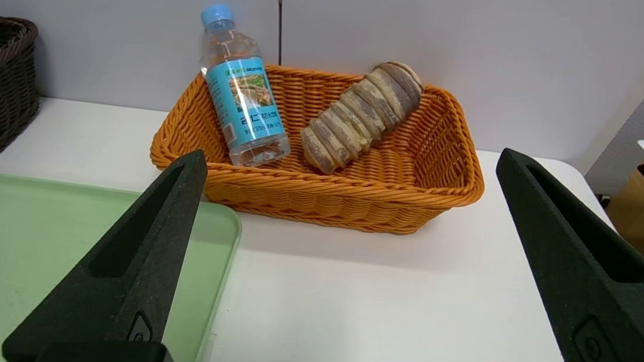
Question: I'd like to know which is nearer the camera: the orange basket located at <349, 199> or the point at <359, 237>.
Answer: The orange basket located at <349, 199> is in front.

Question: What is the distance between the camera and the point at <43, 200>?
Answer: 0.387 m or so.

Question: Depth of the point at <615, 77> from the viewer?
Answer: Approximately 0.437 m.

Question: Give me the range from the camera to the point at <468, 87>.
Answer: 0.458 m.

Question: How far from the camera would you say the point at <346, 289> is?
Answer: I'd estimate 0.345 m.

